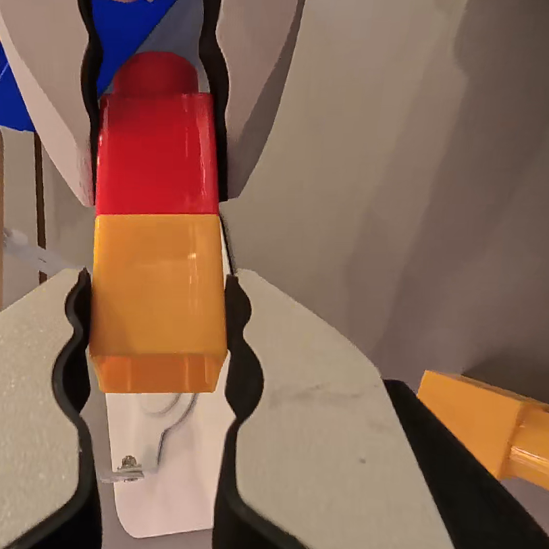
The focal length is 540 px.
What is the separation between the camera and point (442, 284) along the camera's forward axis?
0.923ft

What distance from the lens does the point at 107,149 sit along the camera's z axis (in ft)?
0.453

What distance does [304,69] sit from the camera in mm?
370

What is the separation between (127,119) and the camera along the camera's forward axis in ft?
0.471
